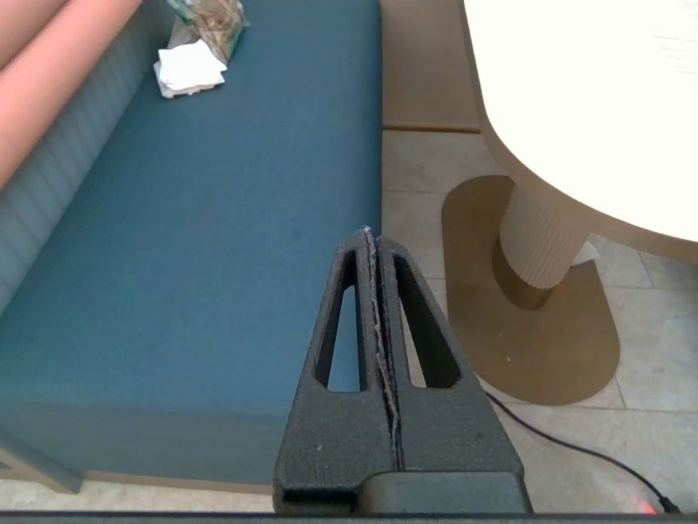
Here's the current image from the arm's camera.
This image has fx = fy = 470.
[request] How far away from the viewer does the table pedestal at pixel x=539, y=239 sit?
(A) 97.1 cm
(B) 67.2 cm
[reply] A
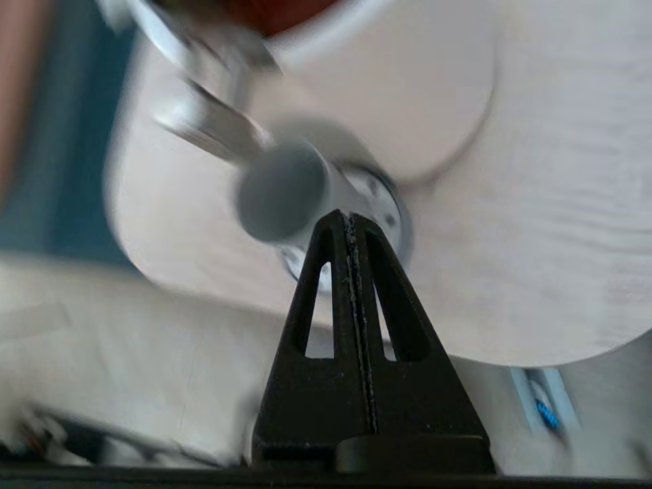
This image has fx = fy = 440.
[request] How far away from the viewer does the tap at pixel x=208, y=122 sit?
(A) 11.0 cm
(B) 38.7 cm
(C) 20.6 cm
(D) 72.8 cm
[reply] C
